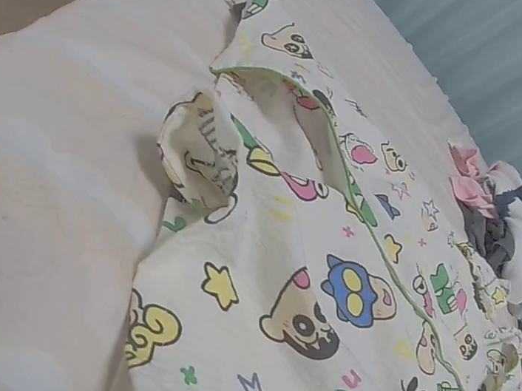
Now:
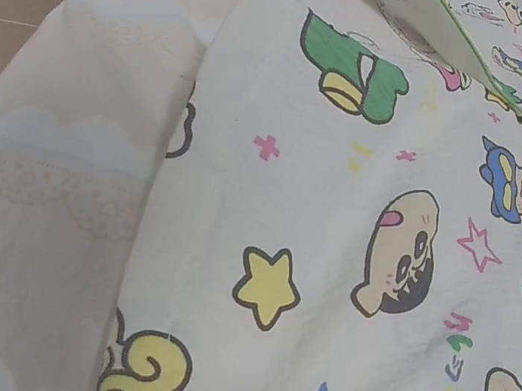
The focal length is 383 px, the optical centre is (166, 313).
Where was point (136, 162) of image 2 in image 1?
out of view
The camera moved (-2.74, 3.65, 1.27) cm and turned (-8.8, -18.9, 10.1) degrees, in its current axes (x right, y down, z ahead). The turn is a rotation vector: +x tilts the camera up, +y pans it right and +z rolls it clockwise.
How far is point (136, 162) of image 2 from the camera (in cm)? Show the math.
Same point in image 1: out of view, so can't triangulate
Estimated depth ≈ 11.4 cm
